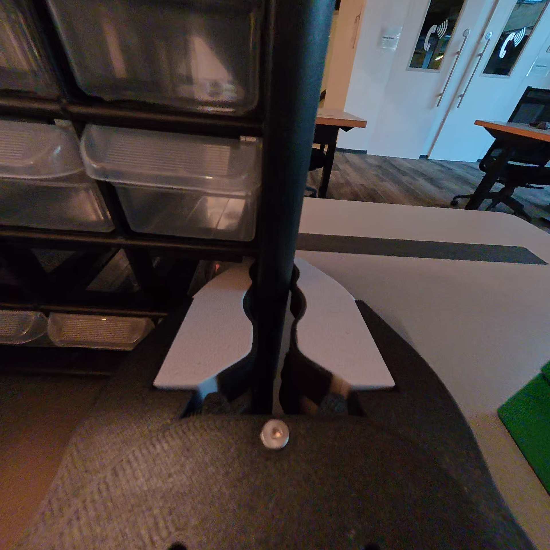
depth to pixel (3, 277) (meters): 0.13
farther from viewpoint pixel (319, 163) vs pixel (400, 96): pixel (400, 96)
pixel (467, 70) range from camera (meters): 3.39
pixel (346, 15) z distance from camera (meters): 3.62
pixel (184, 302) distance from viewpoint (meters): 0.09
